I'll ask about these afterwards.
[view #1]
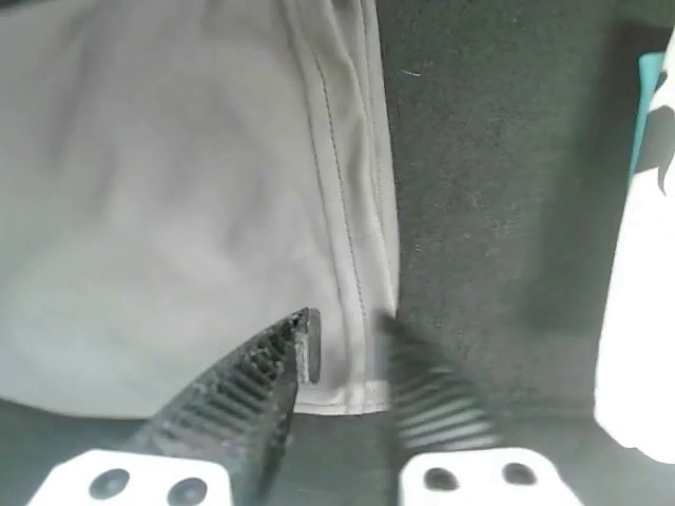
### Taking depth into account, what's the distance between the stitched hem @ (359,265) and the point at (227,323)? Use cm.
Around 4.7 centimetres, point to point.

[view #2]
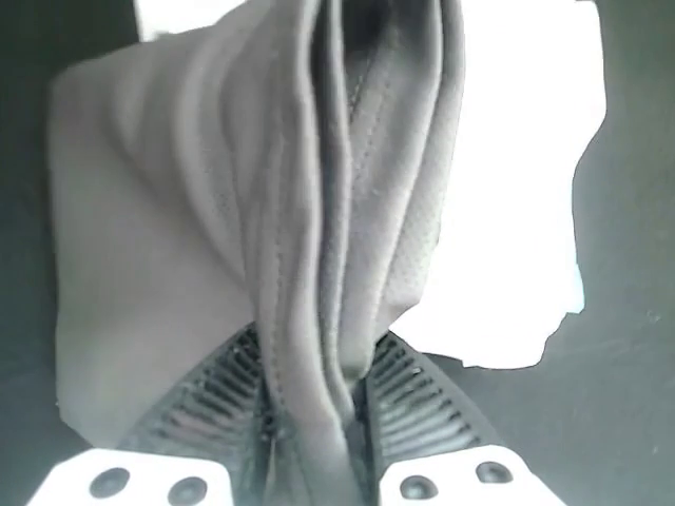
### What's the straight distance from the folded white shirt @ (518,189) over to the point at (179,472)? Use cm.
Around 19.7 centimetres, point to point.

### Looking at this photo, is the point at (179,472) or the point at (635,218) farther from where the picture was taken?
The point at (635,218), it's more distant.

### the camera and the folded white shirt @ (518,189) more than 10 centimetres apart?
yes

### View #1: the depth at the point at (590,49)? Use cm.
It's roughly 18.1 centimetres from the lens.

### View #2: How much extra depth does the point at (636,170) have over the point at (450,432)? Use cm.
13.5 centimetres.

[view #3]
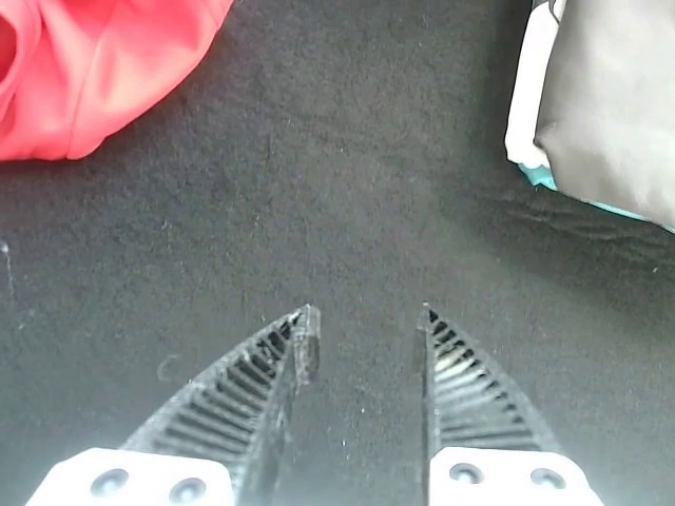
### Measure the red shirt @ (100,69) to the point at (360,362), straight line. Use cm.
About 18.0 centimetres apart.

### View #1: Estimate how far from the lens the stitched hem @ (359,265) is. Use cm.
I'd estimate 15.2 centimetres.

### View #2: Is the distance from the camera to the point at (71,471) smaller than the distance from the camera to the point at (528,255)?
yes

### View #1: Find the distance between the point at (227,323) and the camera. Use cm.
The camera is 15.7 centimetres from the point at (227,323).

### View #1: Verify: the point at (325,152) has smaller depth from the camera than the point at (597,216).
yes

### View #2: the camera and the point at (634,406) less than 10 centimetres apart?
no

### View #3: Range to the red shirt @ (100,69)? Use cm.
Around 21.6 centimetres.

